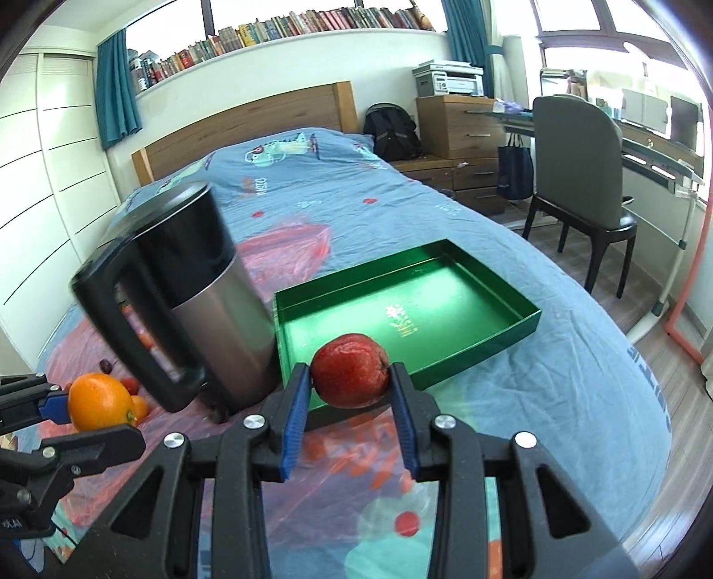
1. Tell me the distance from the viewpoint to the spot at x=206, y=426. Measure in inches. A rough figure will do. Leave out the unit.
10
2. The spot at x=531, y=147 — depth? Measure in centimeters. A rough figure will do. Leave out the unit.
127
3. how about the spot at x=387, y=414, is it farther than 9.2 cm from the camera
yes
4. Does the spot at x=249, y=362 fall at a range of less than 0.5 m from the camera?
yes
